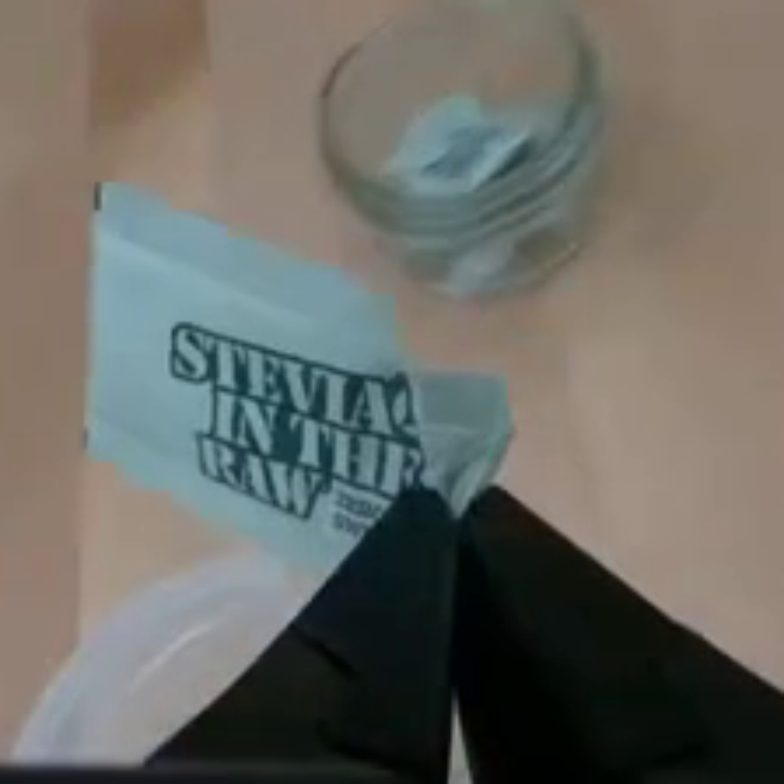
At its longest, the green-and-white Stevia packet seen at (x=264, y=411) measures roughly 4 centimeters.
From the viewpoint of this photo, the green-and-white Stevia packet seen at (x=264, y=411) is 11 centimeters away.
